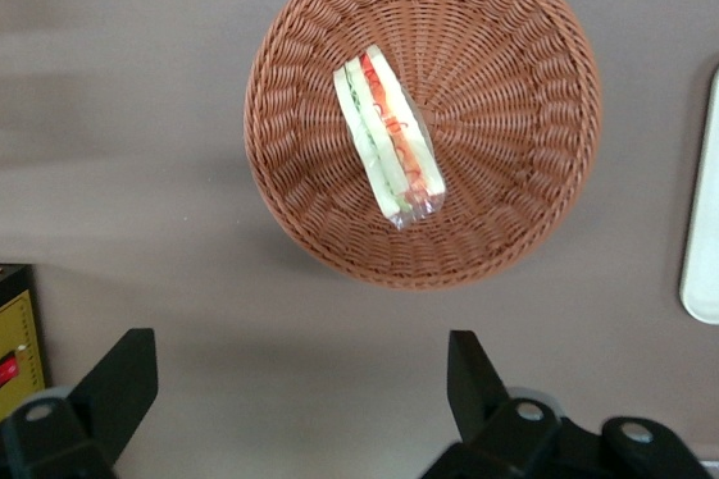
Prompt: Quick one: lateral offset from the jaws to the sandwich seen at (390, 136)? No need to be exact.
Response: right by 49 millimetres

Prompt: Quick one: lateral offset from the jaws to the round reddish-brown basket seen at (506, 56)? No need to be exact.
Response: right by 157 millimetres

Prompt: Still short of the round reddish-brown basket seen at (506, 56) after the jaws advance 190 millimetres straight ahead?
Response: yes

